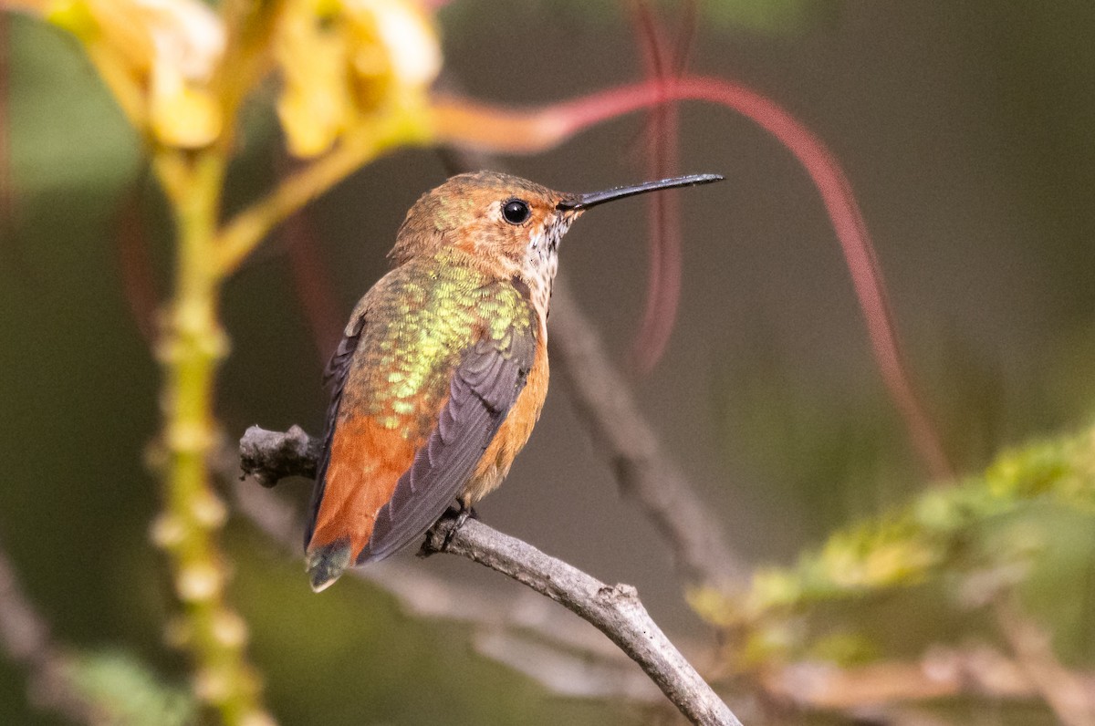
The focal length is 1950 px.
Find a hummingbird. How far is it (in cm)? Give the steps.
Location: (443, 365)
Opposite edges: (318, 591), (537, 184)
Apparent size = sqrt((537 - 318)^2 + (591 - 184)^2) = 462 px
Actual size: about 5.5 cm
Distance from the camera = focal length * actual size / apparent size = 1950 * 5.5 / 462 = 23.2 cm
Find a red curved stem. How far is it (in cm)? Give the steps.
Location: (831, 197)
Opposite edges: (657, 82), (949, 476)
Apparent size = sqrt((949 - 657)^2 + (476 - 82)^2) = 490 px
Actual size: about 5.3 cm
Distance from the camera = focal length * actual size / apparent size = 1950 * 5.3 / 490 = 21.1 cm
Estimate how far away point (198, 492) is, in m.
0.20
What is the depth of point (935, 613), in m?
0.33
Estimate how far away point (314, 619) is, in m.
0.33
